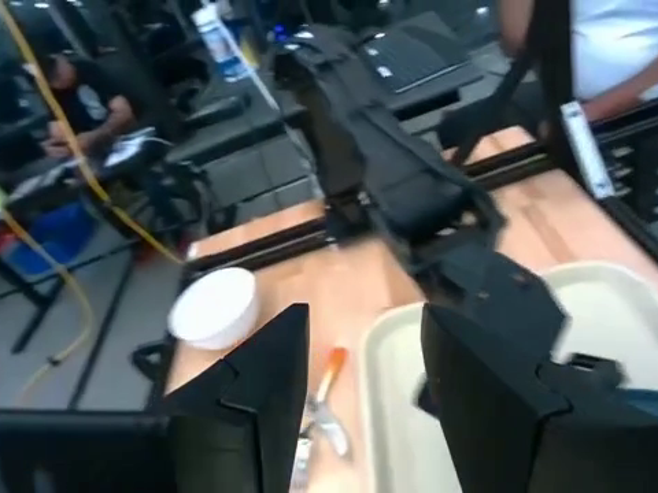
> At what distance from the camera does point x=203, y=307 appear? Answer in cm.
73.8
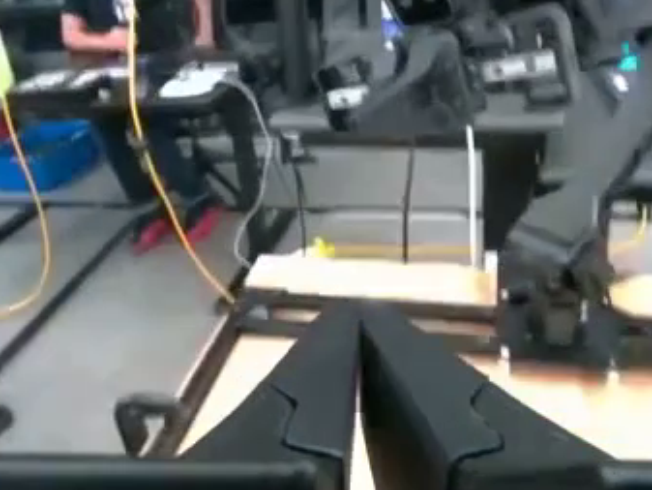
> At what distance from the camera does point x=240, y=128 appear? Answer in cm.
219.0
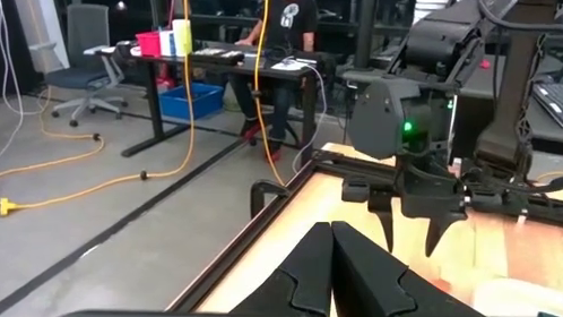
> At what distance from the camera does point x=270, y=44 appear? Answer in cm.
236.7
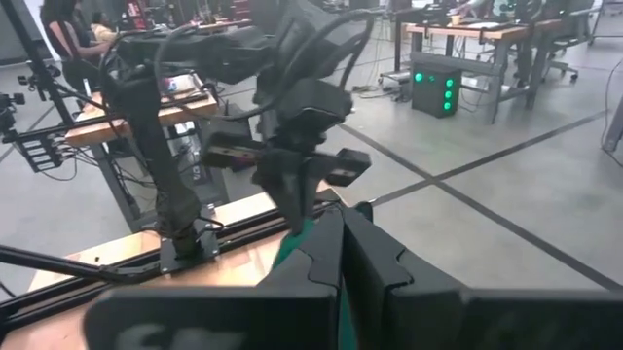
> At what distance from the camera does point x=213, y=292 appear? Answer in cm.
3.5
